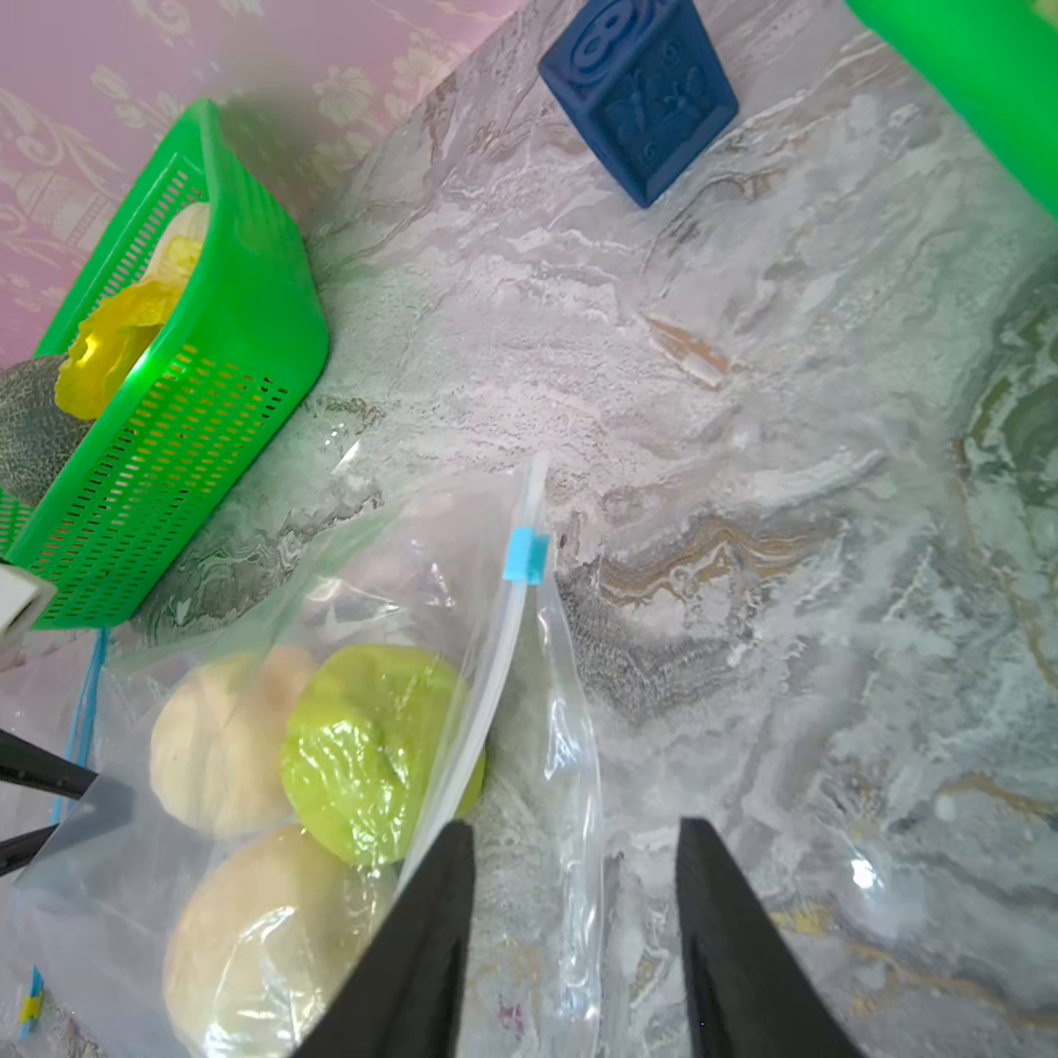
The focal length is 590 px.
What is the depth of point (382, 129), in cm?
49.9
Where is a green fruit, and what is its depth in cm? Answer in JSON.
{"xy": [366, 725], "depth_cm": 20.0}
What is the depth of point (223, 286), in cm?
32.9
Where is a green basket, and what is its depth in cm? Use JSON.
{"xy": [230, 365], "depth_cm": 35.8}
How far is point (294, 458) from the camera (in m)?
0.401
